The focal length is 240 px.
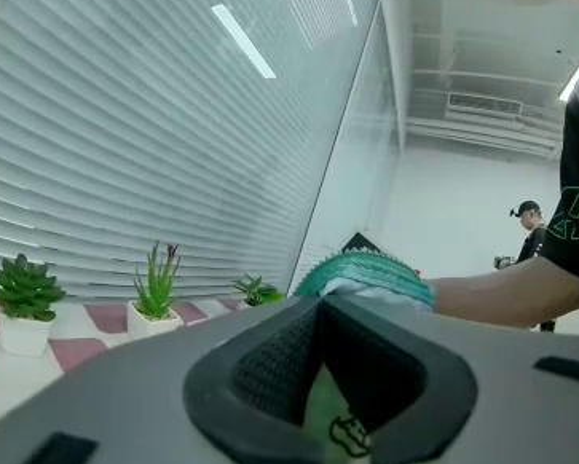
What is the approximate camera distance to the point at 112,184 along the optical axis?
312mm

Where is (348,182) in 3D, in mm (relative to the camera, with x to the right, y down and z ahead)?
(298, -244, 1173)

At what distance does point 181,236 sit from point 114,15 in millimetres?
381

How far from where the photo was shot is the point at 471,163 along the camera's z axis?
2.577 m

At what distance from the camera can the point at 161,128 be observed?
1.119 ft

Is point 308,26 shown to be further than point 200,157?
Yes

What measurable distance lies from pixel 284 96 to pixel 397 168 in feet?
9.203

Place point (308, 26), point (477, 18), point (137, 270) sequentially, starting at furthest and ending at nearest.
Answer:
point (477, 18) > point (308, 26) > point (137, 270)

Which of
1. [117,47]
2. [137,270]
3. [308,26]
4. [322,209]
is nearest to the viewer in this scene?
[117,47]

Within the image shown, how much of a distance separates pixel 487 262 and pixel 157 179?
10.987 feet

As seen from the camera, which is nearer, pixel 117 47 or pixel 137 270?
pixel 117 47

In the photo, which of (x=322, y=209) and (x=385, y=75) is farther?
(x=385, y=75)

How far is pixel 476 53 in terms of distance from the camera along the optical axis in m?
1.615

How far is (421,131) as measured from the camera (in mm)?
2608

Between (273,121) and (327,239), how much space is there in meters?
0.681

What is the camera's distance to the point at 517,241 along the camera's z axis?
90.80 inches

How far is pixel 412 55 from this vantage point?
1.997 m

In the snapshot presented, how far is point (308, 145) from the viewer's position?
735 mm

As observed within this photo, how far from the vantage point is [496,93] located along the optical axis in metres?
1.964

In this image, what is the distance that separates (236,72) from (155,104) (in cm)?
18.8

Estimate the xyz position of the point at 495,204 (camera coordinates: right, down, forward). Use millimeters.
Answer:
(2585, -207, 2435)

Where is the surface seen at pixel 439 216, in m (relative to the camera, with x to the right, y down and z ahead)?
(1.849, -0.127, 2.678)

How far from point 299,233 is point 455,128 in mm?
2694
